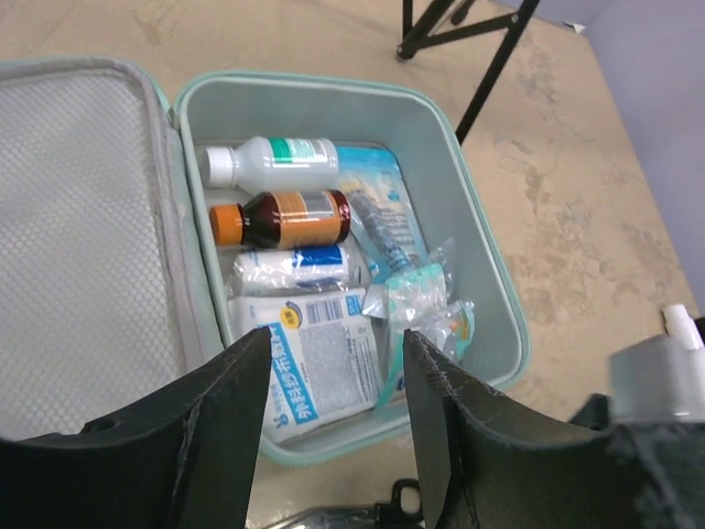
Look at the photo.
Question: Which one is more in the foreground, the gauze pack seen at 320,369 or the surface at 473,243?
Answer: The gauze pack seen at 320,369

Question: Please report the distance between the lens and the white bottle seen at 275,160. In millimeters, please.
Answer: About 318 mm

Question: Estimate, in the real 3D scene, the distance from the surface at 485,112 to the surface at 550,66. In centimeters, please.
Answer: About 21.7 cm

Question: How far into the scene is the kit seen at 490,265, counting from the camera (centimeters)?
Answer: About 34.5 cm

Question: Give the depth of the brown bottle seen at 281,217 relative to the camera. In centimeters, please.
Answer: About 30.6 cm

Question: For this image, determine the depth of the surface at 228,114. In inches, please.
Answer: About 12.3 in

